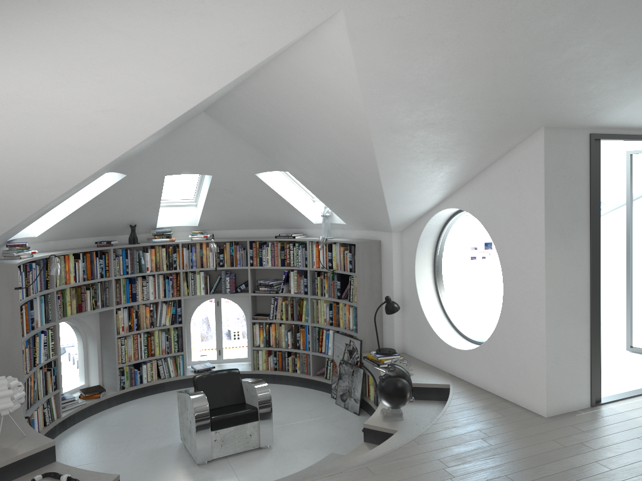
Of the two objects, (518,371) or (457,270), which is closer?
(518,371)

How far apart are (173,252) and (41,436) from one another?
334 cm

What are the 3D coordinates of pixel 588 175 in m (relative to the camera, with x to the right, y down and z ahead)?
(2.32, -0.42, 4.81)

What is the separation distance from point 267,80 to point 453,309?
20.6 meters

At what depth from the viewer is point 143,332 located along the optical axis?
24.8 ft

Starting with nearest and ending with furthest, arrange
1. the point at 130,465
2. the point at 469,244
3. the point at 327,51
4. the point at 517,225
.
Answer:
1. the point at 327,51
2. the point at 517,225
3. the point at 130,465
4. the point at 469,244

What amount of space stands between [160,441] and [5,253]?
2.57 m

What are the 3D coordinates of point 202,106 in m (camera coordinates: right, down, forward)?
(-0.93, -0.93, 4.39)

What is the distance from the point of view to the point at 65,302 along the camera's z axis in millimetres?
6537

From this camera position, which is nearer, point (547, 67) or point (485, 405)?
point (547, 67)

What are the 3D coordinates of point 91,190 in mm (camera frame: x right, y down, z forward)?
(-2593, -381, 6271)

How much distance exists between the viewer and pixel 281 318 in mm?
7844

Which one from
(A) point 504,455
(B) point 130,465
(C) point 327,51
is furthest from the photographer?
(B) point 130,465

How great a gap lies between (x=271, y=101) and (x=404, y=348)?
3.64 metres

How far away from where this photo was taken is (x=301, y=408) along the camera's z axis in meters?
6.91

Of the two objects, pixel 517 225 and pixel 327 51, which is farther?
pixel 517 225

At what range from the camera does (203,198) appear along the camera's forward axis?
749cm

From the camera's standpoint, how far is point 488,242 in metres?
32.8

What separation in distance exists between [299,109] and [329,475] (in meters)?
2.72

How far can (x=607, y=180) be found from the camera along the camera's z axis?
18657mm

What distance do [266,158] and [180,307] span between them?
8.85 feet

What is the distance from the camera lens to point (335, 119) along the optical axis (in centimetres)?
424

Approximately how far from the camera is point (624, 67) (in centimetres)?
392
